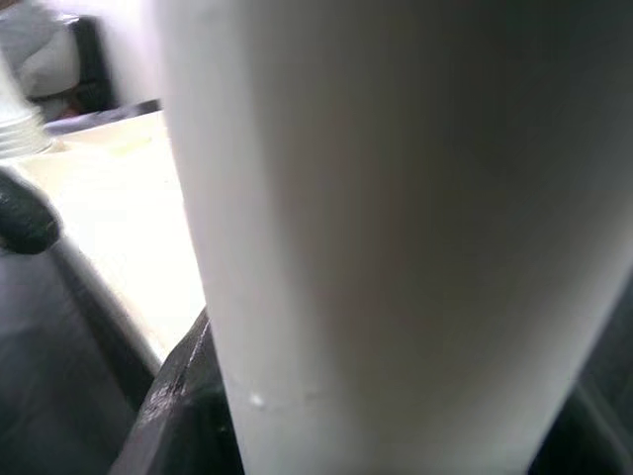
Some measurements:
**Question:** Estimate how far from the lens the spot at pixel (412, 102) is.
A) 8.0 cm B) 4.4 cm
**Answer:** B)

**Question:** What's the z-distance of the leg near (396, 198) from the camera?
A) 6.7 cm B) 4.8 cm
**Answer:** B)

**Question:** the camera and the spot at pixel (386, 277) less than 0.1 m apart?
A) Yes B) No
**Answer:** A)

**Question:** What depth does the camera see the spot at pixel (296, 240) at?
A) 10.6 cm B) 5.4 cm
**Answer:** B)

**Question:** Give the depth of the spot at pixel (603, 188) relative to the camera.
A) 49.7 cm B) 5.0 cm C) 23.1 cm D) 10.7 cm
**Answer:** B)

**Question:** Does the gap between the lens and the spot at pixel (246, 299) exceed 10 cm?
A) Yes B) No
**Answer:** B)

